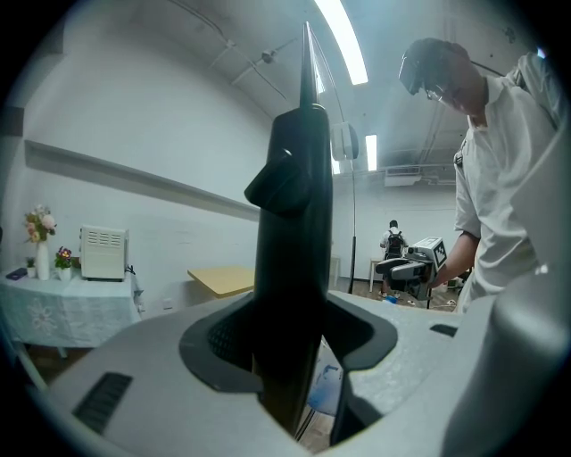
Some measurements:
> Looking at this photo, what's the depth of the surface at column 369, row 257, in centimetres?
366.1 centimetres
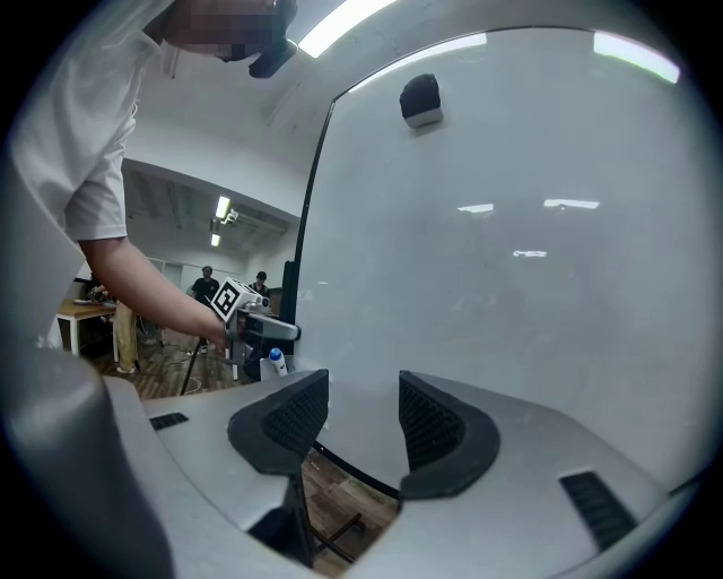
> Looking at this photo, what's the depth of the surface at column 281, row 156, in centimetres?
174.6 centimetres
